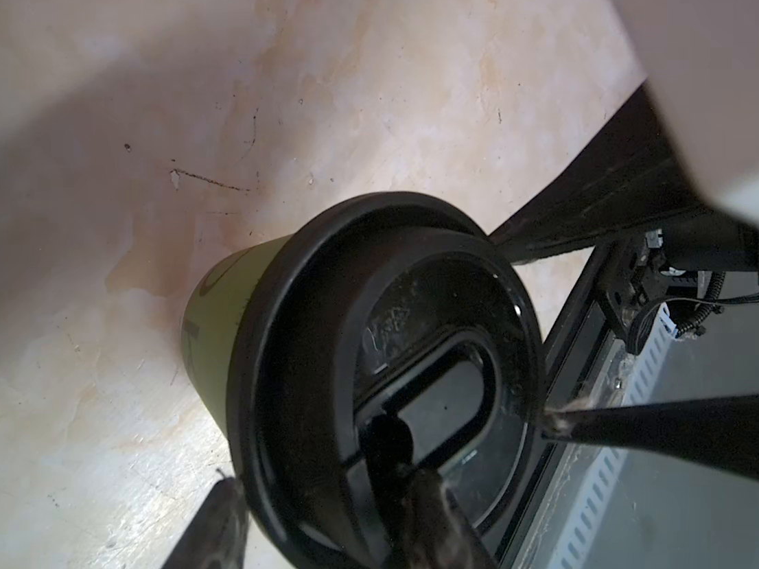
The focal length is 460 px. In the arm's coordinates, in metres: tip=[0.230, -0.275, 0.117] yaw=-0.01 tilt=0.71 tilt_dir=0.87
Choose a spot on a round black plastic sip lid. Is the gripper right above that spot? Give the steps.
Round black plastic sip lid: pixel (385, 384)
Spot straight below the gripper: (319, 508)
Offset right in the image ≈ 0.010 m
Offset up in the image ≈ 0.024 m
Image right, in the arm's axes = (cos(yaw), sin(yaw)) = (cos(-0.01), sin(-0.01)) = (1.000, -0.010)
Image up, in the arm's axes = (-sin(yaw), cos(yaw)) = (0.010, 1.000)
Move = offset right × image right + offset up × image up = 0.010 × (1.000, -0.010) + 0.024 × (0.010, 1.000) = (0.010, 0.024) m
Goal = tip + move = (0.230, -0.275) + (0.010, 0.024) = (0.240, -0.251) m
Length of the move = √(0.010² + 0.024²) = 0.026 m
Lined up (within 0.02 m)? 0.026 ≥ 0.02, so no
